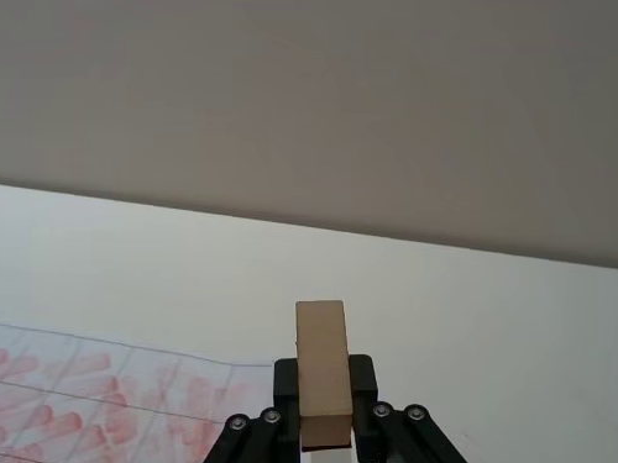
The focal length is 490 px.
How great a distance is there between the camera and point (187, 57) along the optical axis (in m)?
0.34

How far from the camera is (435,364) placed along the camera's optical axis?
0.953 ft

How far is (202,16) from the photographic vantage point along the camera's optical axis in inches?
12.72

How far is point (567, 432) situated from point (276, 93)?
0.28m

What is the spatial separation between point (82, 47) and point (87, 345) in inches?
8.51

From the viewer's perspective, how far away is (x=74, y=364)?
0.29m

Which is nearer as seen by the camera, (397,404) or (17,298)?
(397,404)

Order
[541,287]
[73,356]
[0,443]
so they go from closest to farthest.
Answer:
[0,443], [73,356], [541,287]

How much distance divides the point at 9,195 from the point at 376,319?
313mm

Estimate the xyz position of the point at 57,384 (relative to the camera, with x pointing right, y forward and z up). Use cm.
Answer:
(-14.6, 28.0, -8.9)

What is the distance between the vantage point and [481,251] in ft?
1.22

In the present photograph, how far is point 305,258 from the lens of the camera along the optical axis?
35.4 centimetres

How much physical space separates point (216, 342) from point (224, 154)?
15.4 centimetres

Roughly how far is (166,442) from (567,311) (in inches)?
10.29

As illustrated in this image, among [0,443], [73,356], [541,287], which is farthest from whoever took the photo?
[541,287]

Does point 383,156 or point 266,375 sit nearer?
point 266,375

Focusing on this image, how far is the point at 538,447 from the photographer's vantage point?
0.25 metres

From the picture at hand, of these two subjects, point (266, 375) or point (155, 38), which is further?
point (155, 38)

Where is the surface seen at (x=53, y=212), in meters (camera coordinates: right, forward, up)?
(-0.201, 0.383, 0.015)

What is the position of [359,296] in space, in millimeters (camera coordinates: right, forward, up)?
(34, 329, -44)

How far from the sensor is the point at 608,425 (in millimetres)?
260

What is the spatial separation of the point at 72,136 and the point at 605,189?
407 mm

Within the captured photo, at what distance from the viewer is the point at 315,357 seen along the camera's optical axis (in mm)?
162
